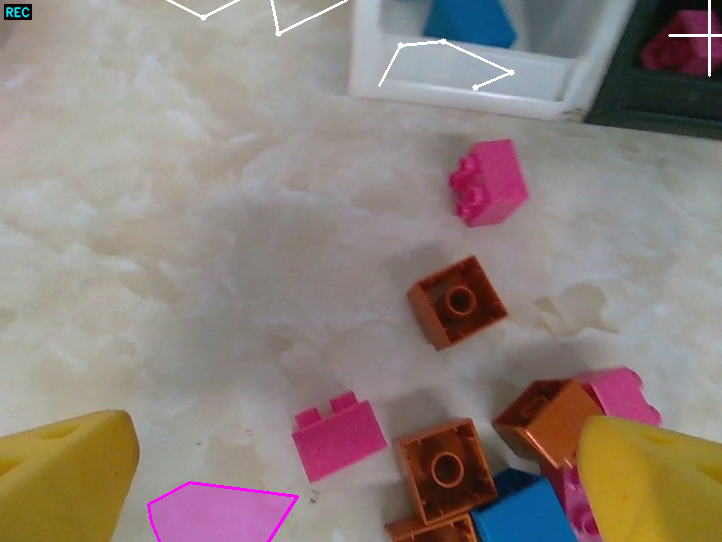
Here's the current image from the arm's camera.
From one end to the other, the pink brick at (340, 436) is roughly 3 centimeters.
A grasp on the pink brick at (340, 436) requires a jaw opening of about 2 centimeters.
